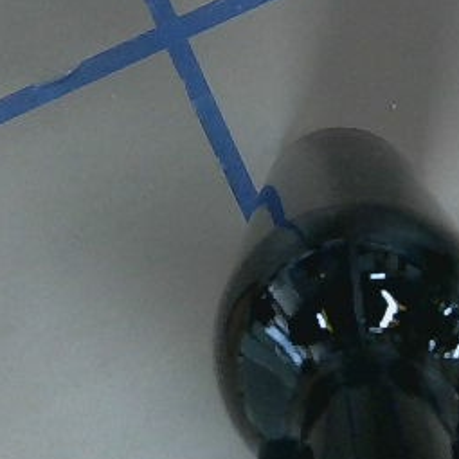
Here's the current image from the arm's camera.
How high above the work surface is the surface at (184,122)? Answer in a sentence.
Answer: Its height is 0.0 cm.
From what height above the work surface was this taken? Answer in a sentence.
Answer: It's 36.6 cm up.
